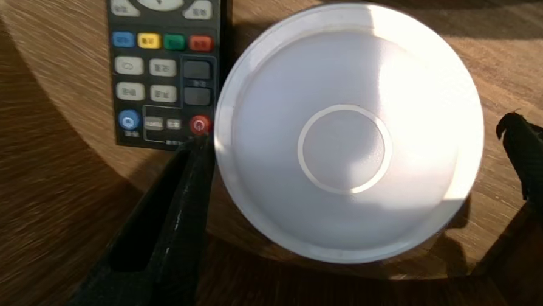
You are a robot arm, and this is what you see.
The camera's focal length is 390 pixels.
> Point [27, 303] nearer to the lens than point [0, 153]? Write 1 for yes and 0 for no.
1
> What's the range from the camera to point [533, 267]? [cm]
Approximately 15.5 cm
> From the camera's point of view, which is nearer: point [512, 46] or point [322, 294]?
Point [512, 46]
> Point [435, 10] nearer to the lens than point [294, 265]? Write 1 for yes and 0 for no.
1
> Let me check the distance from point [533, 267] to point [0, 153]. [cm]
Approximately 21.2 cm
